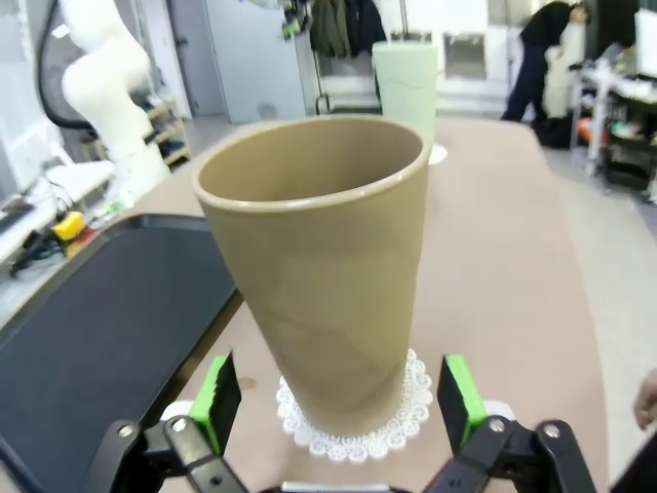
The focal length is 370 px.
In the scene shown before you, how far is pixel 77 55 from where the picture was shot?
7.486 ft

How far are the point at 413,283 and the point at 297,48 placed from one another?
12.875 feet

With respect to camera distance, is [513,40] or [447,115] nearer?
[513,40]

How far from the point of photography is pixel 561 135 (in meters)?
2.492

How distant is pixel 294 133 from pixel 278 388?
15.9 centimetres

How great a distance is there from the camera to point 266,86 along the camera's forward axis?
3748mm

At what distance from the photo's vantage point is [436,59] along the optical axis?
0.420 meters

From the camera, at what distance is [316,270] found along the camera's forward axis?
110 mm

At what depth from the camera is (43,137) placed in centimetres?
85.3

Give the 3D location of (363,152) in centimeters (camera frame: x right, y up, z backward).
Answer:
(1.5, 4.7, -15.9)

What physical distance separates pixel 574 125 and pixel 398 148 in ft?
10.206

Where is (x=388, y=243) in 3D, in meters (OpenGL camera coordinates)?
(0.018, 0.005, -0.113)

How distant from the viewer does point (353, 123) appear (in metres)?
0.155

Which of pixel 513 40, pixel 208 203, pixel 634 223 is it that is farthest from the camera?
pixel 513 40

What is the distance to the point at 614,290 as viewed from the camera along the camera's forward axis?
1.303 meters

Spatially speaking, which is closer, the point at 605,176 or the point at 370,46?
the point at 605,176

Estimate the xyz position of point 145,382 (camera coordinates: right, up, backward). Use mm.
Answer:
(-137, -91, -242)

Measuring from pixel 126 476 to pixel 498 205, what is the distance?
39.7 cm

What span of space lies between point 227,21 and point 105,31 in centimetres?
360.5

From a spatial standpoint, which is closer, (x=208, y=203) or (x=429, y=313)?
(x=208, y=203)

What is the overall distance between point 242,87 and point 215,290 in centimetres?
411.8

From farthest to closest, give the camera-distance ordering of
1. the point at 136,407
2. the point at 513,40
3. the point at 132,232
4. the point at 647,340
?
the point at 513,40 → the point at 647,340 → the point at 132,232 → the point at 136,407

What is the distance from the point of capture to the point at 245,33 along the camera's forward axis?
3.398m
